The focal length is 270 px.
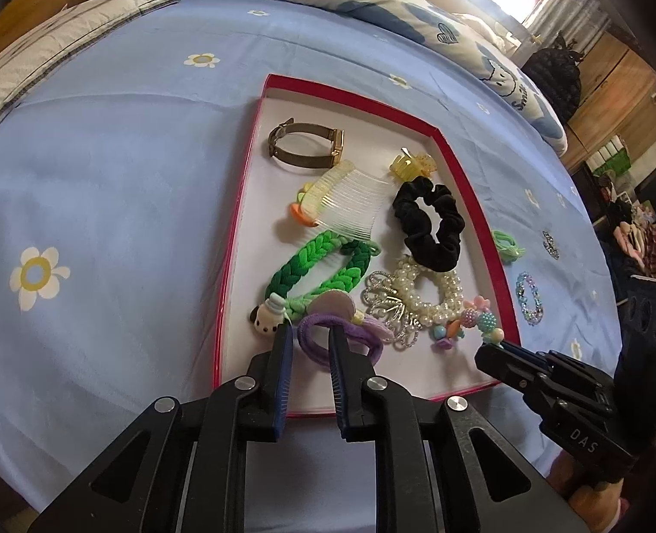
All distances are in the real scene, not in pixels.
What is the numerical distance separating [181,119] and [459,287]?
268mm

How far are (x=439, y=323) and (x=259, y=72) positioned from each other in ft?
1.059

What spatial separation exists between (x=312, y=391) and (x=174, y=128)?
8.65 inches

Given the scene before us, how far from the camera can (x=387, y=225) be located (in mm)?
202

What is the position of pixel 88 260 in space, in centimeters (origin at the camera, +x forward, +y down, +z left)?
(10.7, -0.3, 13.8)

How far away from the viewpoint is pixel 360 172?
8.53 inches

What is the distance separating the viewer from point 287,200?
0.178 m

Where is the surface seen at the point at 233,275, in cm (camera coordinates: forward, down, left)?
(14.0, 0.5, 5.2)

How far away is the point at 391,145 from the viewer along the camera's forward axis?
0.259 metres

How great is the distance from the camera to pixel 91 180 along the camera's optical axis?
0.416ft

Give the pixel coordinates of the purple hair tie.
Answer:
(321, 333)

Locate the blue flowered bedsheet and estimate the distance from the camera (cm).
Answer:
(106,176), 13.3 cm

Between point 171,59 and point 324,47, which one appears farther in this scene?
point 324,47

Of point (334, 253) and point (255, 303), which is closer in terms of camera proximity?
point (255, 303)

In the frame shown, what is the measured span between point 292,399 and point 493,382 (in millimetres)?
139

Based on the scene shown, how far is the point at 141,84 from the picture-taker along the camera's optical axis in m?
0.182

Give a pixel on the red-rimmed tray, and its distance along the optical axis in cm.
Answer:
(235, 222), 14.0 cm

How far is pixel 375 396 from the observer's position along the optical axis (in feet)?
0.236

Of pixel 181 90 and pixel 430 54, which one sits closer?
pixel 181 90

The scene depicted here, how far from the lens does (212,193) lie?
0.159 meters
